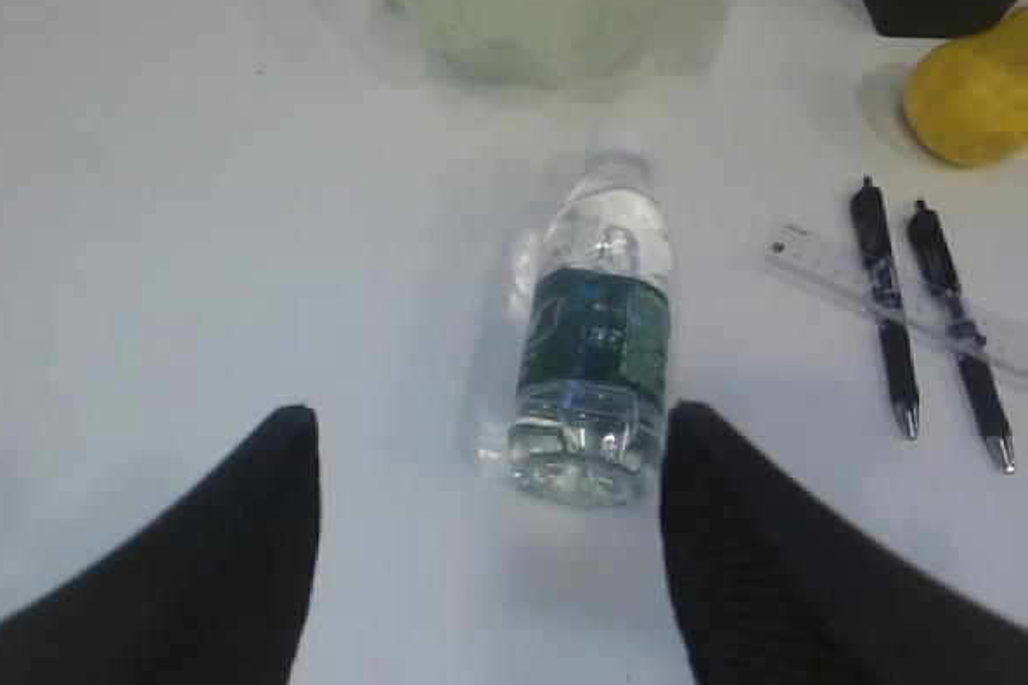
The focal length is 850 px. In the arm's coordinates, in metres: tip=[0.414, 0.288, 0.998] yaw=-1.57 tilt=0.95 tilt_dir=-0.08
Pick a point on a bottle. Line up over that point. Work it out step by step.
Bottle: at (587, 433)
Where the gripper would land: (407, 676)
Error right in the image ~ 0.059 m
Error up in the image ~ 0.075 m
Image right, in the arm's axes = (cos(yaw), sin(yaw)) = (cos(-1.57), sin(-1.57)) = (0.001, -1.000)
Image up, in the arm's axes = (-sin(yaw), cos(yaw)) = (1.000, 0.001)
Move = error right * image right + error up * image up = 0.059 * (0.001, -1.000) + 0.075 * (1.000, 0.001) = (0.075, -0.059) m
Target = tip + move = (0.414, 0.288) + (0.075, -0.059) = (0.489, 0.229) m
Length of the move = sqrt(0.075**2 + (-0.059)**2) = 0.095 m
Already lined up (within 0.02 m)? 0.095 >= 0.02, so no
